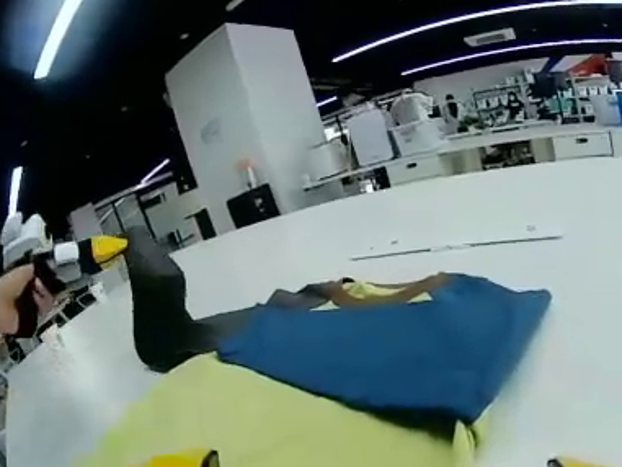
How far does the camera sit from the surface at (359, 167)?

2.56 metres

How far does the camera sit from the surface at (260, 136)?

2.77 metres

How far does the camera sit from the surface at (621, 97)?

1.49 metres

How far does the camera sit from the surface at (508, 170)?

0.81 metres

